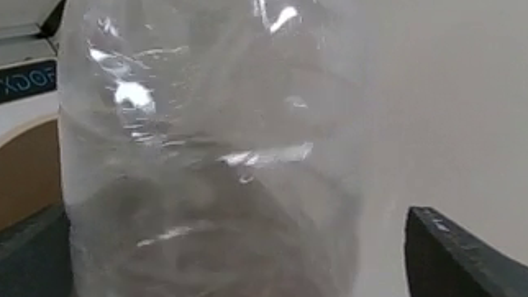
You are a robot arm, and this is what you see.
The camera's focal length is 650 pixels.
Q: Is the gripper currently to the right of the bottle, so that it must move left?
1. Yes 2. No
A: 1
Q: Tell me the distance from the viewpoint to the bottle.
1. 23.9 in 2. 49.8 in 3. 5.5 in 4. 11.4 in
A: 3
